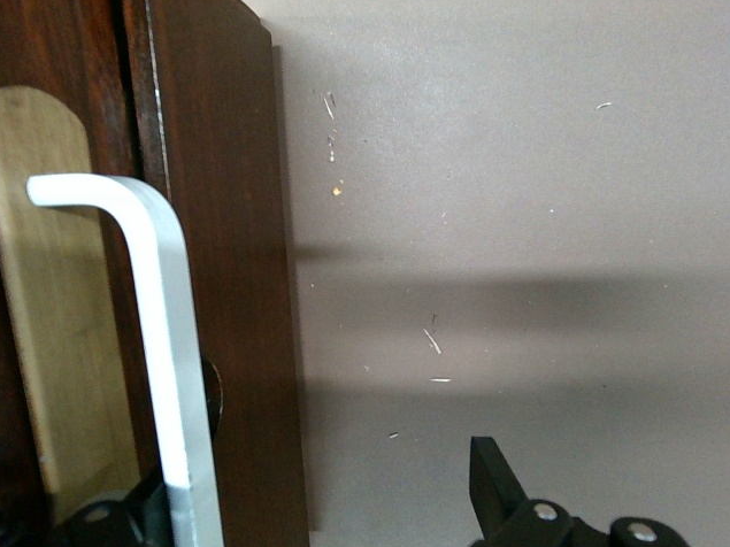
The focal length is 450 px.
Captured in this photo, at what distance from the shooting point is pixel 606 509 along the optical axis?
0.245 meters

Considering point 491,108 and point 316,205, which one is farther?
point 316,205

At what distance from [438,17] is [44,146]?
0.180 metres

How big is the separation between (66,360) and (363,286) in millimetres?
155

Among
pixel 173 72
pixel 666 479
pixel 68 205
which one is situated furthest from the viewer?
pixel 666 479

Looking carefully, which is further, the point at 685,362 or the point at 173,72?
the point at 685,362

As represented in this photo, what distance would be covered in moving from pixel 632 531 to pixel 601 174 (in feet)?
0.554

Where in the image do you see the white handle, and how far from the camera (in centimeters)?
[159, 344], 10.1 centimeters

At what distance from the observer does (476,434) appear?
0.251m

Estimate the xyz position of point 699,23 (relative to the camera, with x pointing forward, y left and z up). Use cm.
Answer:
(19.5, -14.7, 11.0)

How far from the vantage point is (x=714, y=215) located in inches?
8.19

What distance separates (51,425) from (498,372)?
202 mm

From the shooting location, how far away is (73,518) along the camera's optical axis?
10.3 cm

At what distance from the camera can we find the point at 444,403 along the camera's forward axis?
25.1 cm

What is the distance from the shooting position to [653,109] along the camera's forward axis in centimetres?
20.5

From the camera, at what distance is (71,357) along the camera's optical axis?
0.116 metres

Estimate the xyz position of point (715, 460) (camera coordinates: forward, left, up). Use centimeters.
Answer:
(22.9, -18.3, -9.8)

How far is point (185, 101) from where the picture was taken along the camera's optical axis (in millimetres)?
145
